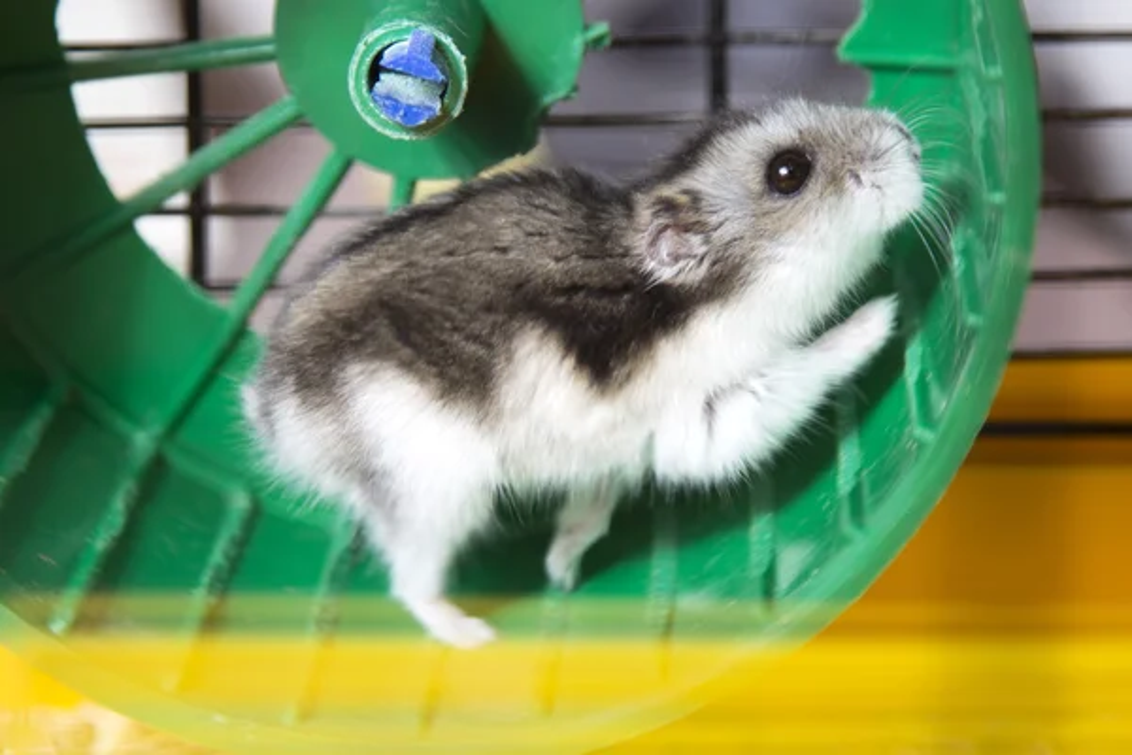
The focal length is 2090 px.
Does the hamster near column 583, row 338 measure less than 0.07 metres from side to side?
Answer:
yes
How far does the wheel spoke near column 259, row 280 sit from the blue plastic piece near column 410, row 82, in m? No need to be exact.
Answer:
Looks like 0.05 metres.
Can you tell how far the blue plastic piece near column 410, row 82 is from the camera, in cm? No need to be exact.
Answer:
Around 23 centimetres.
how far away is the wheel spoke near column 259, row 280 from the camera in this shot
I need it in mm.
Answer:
The camera is 267 millimetres from the wheel spoke near column 259, row 280.
